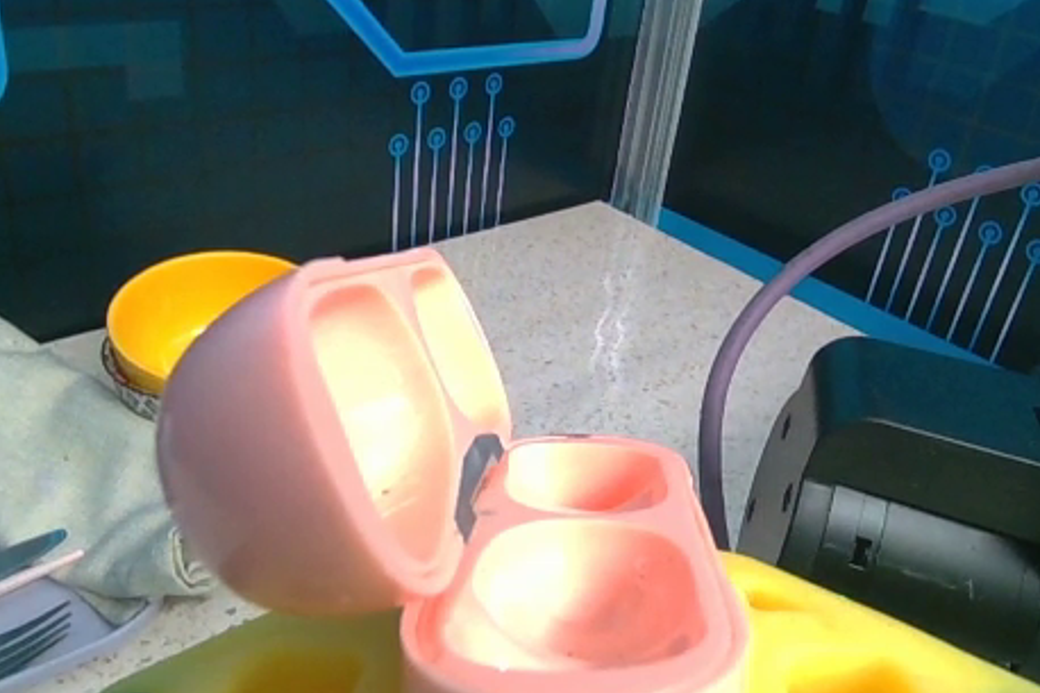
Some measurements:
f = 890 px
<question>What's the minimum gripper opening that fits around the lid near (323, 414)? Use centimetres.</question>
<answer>About 2.5 centimetres.</answer>
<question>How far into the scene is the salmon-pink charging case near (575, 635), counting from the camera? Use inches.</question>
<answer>About 2.7 inches.</answer>
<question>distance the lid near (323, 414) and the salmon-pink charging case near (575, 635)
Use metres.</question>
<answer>0.026 metres or so.</answer>
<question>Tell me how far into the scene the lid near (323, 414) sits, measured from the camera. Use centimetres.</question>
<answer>Its depth is about 6.0 centimetres.</answer>
